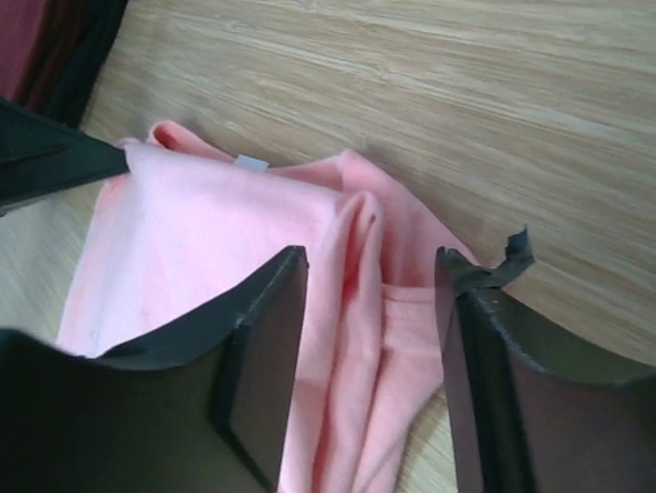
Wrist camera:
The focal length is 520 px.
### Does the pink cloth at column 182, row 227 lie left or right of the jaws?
left

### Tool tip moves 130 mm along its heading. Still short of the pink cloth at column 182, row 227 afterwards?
no

